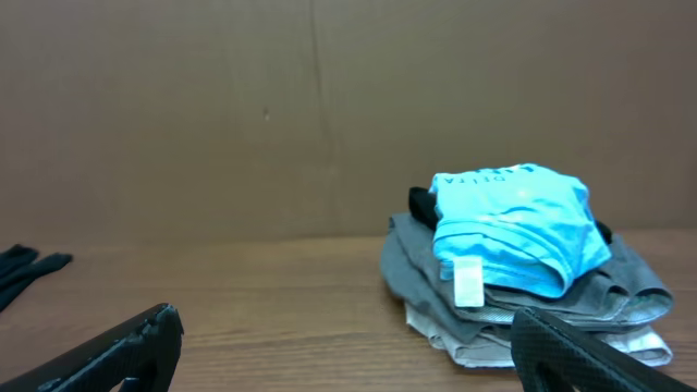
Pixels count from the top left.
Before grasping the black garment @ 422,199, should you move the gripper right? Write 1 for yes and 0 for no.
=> 1
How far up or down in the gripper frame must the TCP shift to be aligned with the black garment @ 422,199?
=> down 14.4 centimetres
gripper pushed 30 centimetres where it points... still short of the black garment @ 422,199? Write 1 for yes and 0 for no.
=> 1
